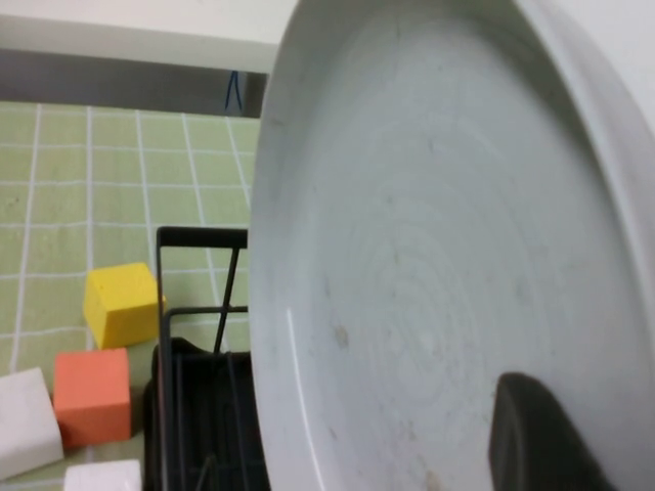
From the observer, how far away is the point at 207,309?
1.053 ft

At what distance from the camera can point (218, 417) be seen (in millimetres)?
323

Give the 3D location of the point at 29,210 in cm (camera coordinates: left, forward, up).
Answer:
(21.0, 44.5, 3.5)

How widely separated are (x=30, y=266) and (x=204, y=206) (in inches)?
5.29

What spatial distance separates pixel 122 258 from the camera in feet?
1.416

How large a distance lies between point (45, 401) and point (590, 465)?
0.292m

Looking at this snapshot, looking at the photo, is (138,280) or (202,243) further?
(138,280)

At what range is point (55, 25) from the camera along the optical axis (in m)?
0.574

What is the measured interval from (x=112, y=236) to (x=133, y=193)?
0.169 ft

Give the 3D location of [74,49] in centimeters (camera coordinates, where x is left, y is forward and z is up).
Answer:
(23.7, 59.2, 19.8)

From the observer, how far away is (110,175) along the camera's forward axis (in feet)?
1.611

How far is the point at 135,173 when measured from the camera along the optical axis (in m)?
0.500

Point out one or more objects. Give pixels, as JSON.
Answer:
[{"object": "plate", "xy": [431, 257]}]

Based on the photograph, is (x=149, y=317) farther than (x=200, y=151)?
No

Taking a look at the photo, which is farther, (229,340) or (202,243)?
(229,340)

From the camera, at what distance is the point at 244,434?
1.051 feet

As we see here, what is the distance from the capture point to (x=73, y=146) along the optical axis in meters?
0.508

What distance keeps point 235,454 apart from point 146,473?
0.046 metres
